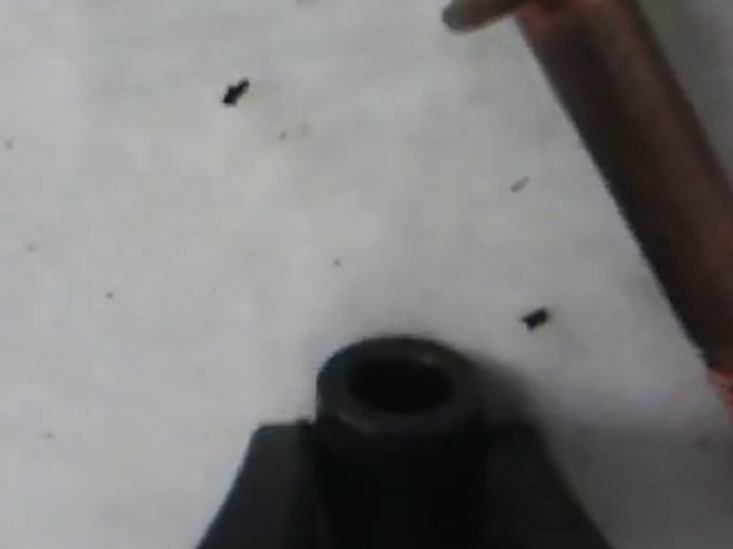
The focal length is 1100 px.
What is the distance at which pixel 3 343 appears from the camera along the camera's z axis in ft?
0.429

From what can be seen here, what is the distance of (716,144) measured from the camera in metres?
0.097

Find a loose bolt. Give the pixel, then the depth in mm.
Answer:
(666,202), 88 mm

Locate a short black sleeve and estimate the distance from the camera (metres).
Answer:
[393,527], 0.105 metres

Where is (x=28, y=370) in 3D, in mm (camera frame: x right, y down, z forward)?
(-40, 11, 131)

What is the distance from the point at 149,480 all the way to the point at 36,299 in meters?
0.025

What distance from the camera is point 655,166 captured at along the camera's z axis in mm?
87

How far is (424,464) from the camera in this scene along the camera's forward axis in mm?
102

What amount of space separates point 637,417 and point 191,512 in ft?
0.178

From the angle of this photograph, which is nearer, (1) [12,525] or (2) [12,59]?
(2) [12,59]

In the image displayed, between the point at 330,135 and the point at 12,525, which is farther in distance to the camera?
the point at 12,525

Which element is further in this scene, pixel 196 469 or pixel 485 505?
pixel 196 469

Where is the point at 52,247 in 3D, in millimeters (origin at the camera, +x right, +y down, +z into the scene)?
(-35, -3, 123)

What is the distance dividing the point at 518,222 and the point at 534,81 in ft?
0.047

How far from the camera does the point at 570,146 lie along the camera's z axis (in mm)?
101

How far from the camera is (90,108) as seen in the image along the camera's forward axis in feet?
0.375

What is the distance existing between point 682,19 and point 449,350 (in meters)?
0.039

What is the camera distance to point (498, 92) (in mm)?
101

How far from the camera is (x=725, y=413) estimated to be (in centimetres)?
10.7
